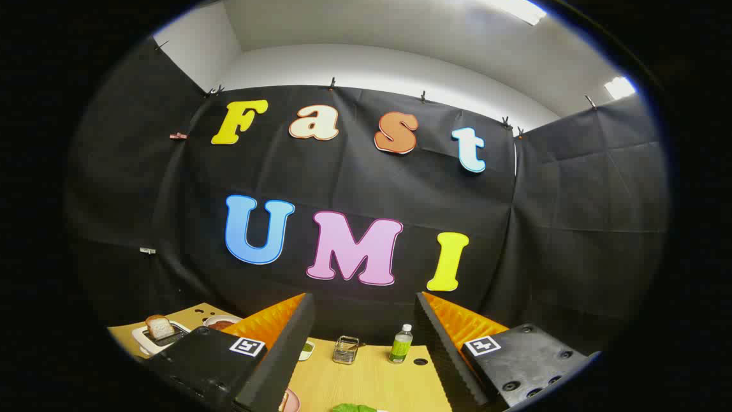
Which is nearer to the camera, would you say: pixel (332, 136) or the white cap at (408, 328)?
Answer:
The white cap at (408, 328)
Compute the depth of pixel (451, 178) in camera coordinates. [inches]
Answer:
34.5 in
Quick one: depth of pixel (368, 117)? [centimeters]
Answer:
89.5 cm
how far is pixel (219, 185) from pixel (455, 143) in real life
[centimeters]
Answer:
114.1 cm
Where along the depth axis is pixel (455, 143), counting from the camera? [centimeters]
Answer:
91.5 cm
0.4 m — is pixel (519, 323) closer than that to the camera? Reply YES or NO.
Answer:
NO
